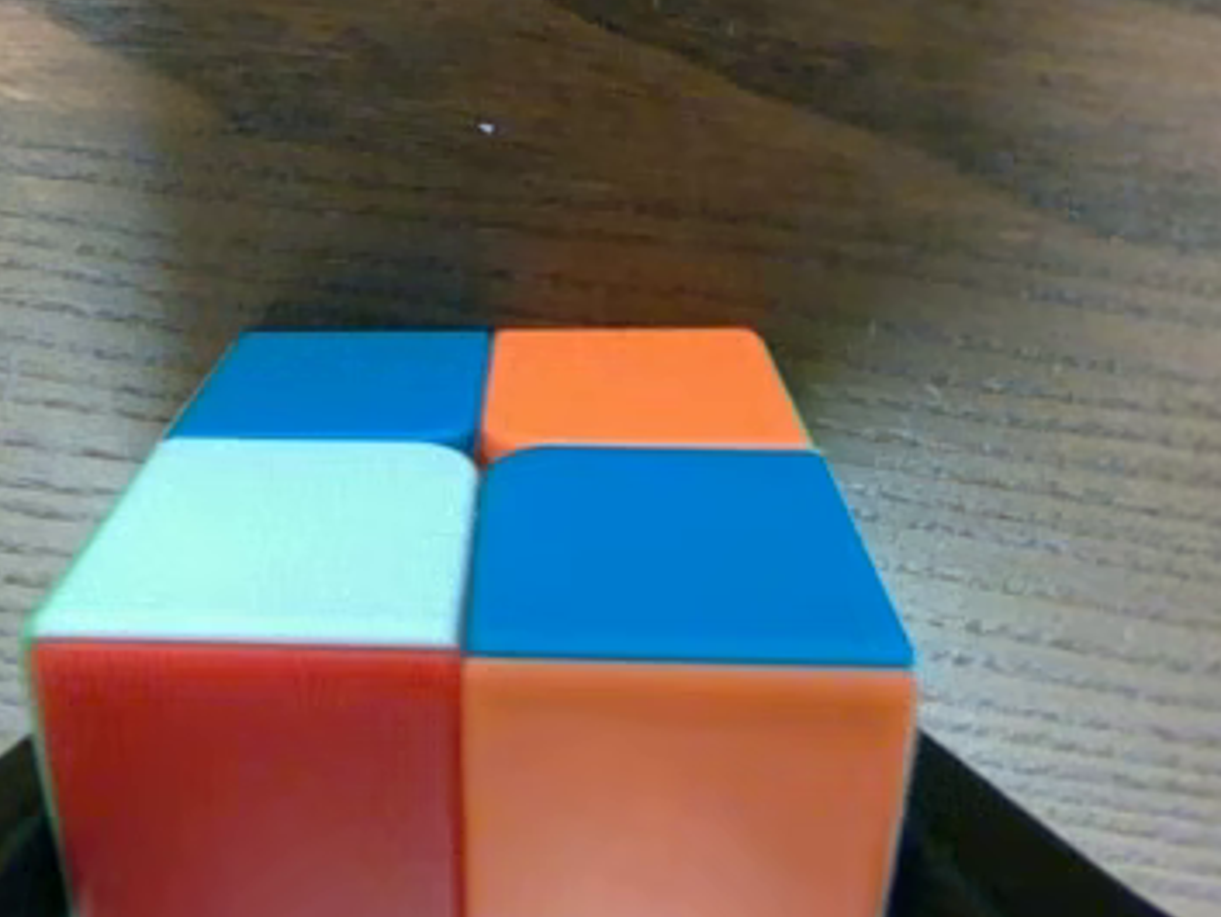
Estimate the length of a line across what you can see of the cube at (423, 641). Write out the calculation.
Physical span ~ 5.0 cm
Endpoints: (25, 641), (907, 641)
Span in the image = 907 - 25 = 882 px
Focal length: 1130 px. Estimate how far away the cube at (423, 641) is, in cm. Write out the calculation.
Depth = focal length * physical span / span in the image = 1130 * 5.0 / 882 = 6.4 cm
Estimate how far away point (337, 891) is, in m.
0.07
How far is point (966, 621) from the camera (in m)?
0.11
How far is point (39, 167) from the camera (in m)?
0.10
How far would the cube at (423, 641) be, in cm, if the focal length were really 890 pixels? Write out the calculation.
Depth = focal length * physical span / span in the image = 890 * 5.0 / 882 = 5.0 cm
